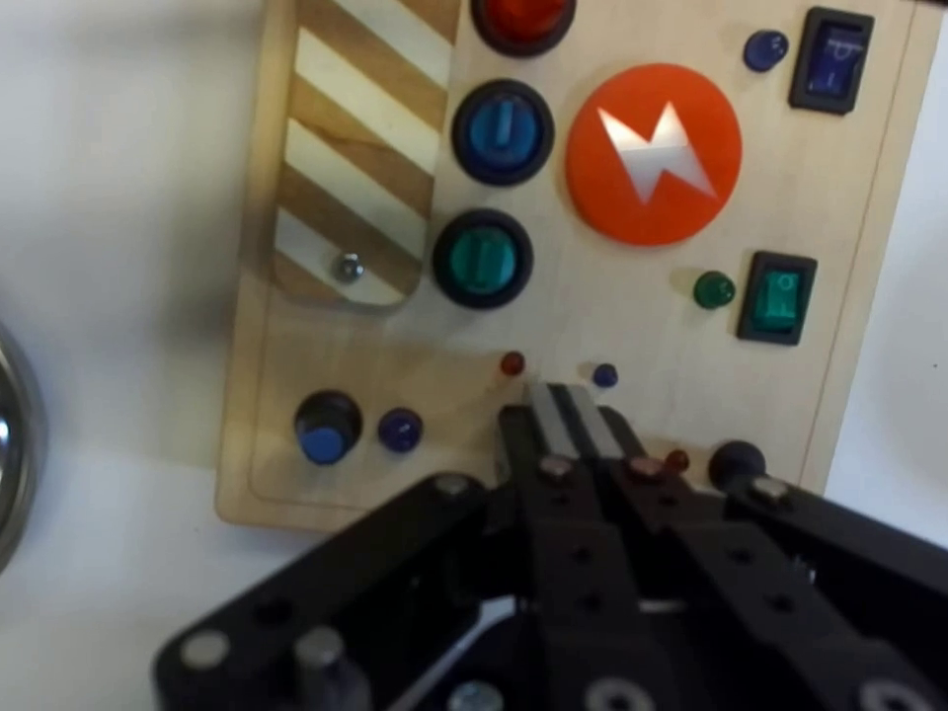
Could you estimate how far the red disc at (654, 157) is from the camera (inches)? No need to be exact. Digits only.
6

How far away from the viewer does the green switch at (778, 299) sit (inches)? No need to be exact. Digits only.
7

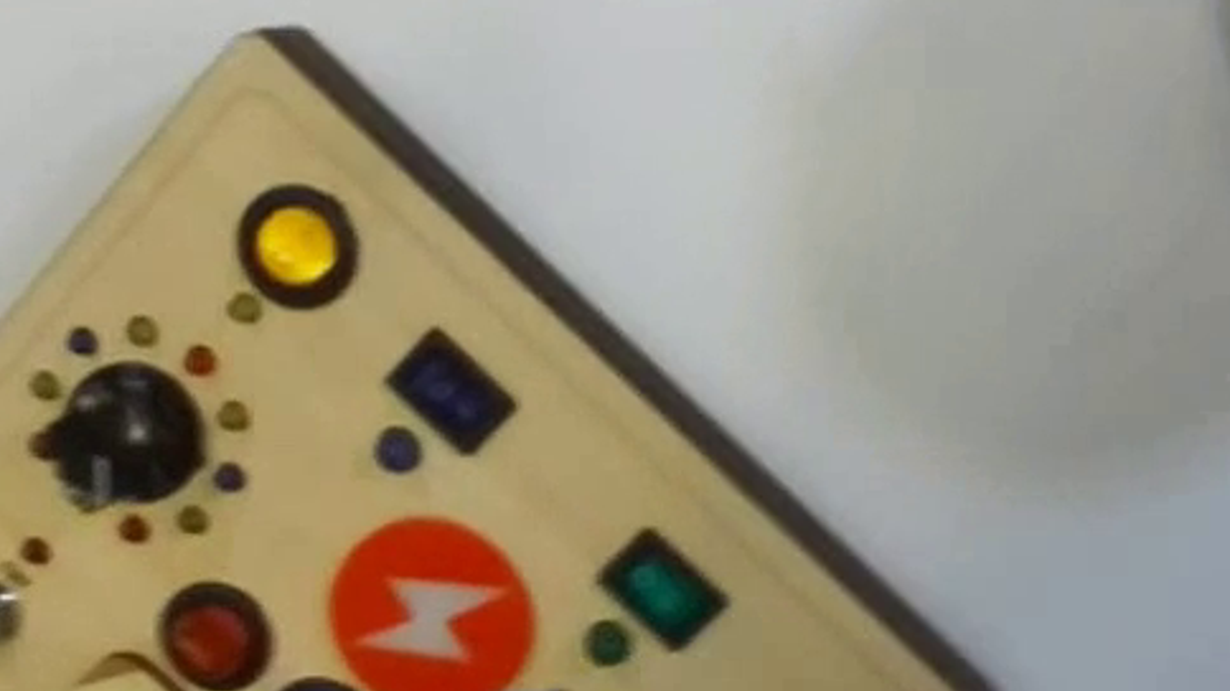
Could you estimate how far the green rectangular switch at (659, 588) is from the camera (inches)? No need to be exact. Digits only.
14

How far away from the viewer does the yellow button at (296, 245) sit (inches)? No need to be exact. Digits only.
13

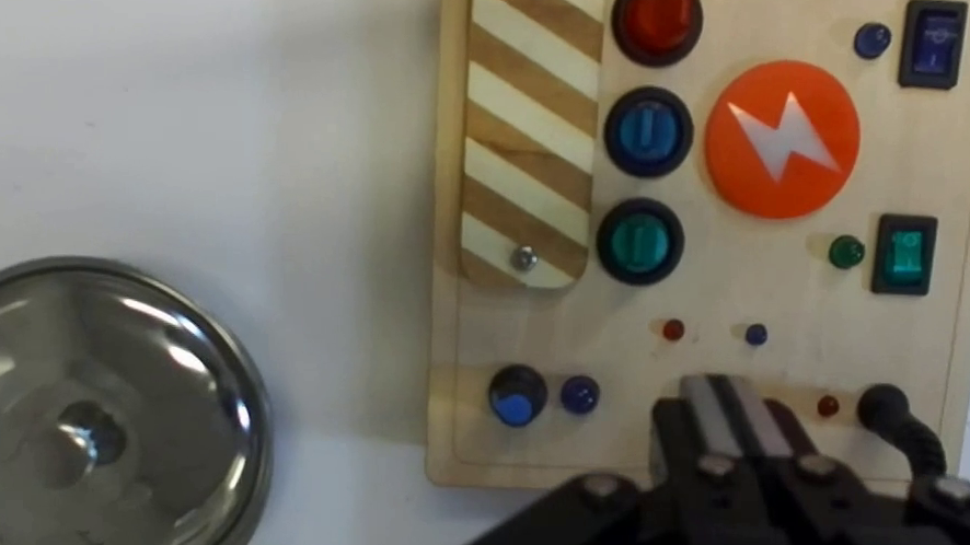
Could you estimate how far the wooden control board at (566, 333) is from the camera (inches)? No need to be exact. Digits only.
8

How far away from the viewer does the lidded steel pan at (84, 430) sit (inches)? No need to be exact. Digits only.
8

